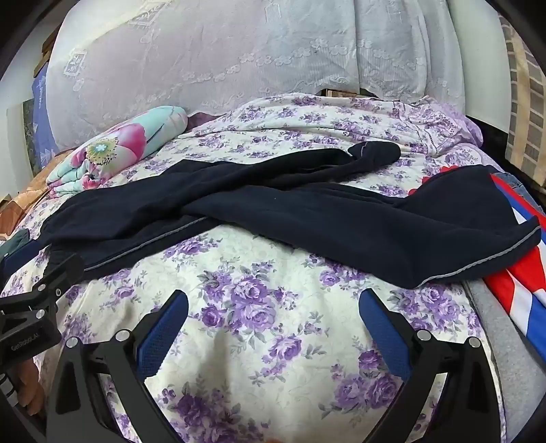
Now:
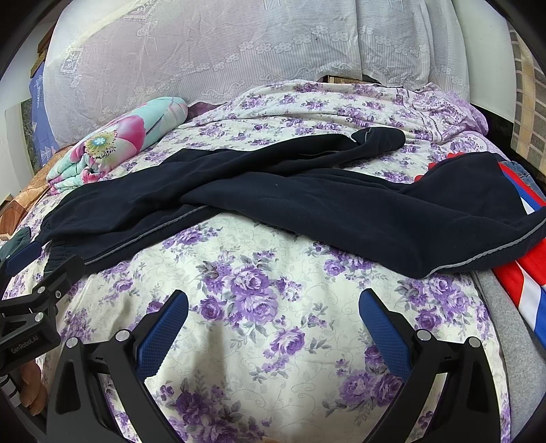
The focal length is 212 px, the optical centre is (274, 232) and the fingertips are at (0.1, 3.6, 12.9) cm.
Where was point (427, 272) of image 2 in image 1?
[419, 283]
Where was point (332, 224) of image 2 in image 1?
[328, 237]
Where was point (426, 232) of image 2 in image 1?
[417, 244]
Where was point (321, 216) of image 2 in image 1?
[317, 230]
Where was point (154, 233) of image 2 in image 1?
[156, 242]
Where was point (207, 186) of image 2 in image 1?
[207, 198]
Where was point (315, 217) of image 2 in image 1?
[311, 231]
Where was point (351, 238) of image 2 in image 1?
[346, 250]
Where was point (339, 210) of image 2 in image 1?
[334, 223]
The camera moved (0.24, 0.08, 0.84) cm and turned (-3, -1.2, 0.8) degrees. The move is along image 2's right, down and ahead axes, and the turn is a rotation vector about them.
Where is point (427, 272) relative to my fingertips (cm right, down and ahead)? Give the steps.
Same point in image 1: (419, 283)
Lens distortion: too large to triangulate
Depth by eye ≈ 13.8 cm
Right of the camera ≈ 12.7 cm
Down from the camera ≈ 3.3 cm
From the fingertips = (right, down, depth) - fingertips = (12.7, 3.3, 13.8) - (0.1, 3.6, 12.9) = (12.6, -0.3, 0.9) cm
Between the fingers? no
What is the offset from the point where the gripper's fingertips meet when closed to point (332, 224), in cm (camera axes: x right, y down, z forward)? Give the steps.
Same point in image 1: (328, 237)
Lens distortion: small
With the camera's turn undone = (328, 237) rotated by (3, 1.2, -0.8) degrees = (333, 225)
Disparity in x = 333 - 332 = 1 px, too small to triangulate
Depth by eye ≈ 16.9 cm
Right of the camera ≈ 4.8 cm
Down from the camera ≈ -0.7 cm
From the fingertips = (right, down, depth) - fingertips = (4.8, -0.7, 16.9) - (0.1, 3.6, 12.9) = (4.7, -4.3, 4.0) cm
Between the fingers? no
